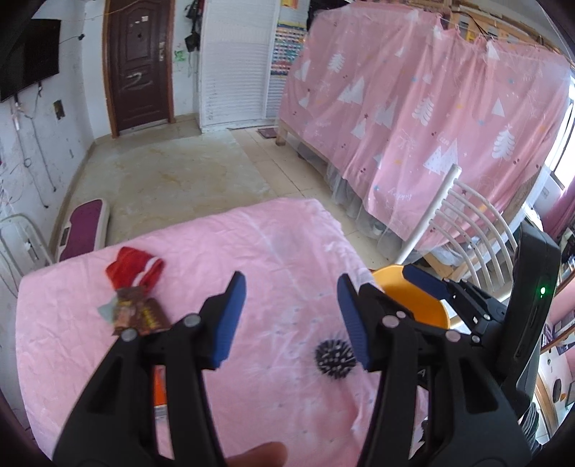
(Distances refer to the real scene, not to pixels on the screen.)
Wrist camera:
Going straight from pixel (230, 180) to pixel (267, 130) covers 41.9 in.
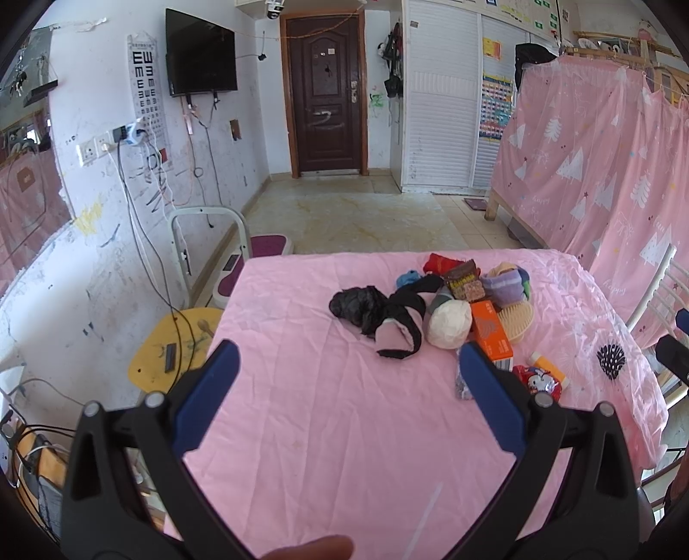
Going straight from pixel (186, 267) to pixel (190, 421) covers 56.6 in.
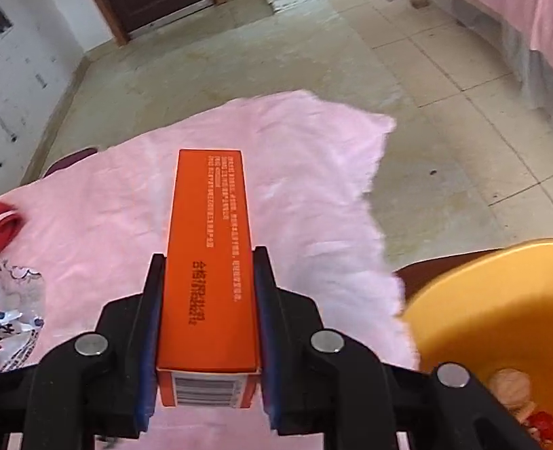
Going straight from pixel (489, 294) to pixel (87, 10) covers 123.8 in.
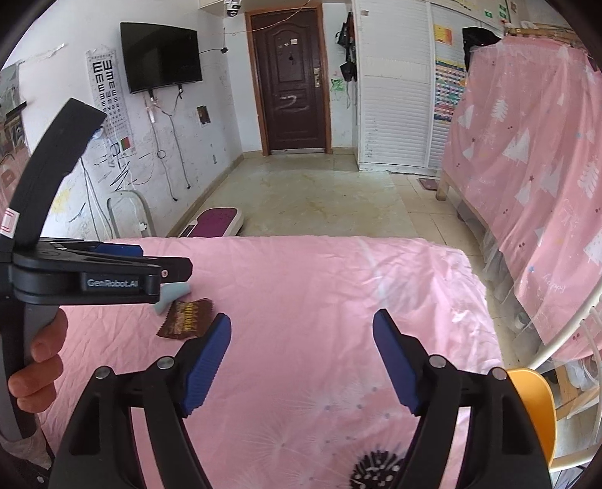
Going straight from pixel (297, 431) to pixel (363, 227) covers 60.5 in.
